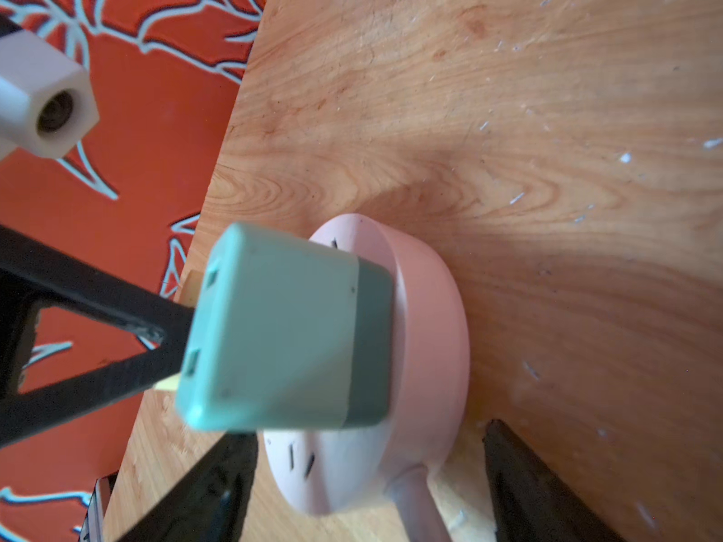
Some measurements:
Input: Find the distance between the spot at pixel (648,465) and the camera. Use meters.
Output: Estimated at 0.079 m.
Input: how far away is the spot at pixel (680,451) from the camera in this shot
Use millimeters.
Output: It's roughly 75 mm from the lens.
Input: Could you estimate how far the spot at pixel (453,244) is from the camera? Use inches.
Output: Close to 5.1 in.
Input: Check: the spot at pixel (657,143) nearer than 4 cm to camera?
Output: No
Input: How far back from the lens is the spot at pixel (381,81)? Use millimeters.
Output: Approximately 184 mm.
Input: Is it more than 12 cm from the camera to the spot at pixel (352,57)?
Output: Yes
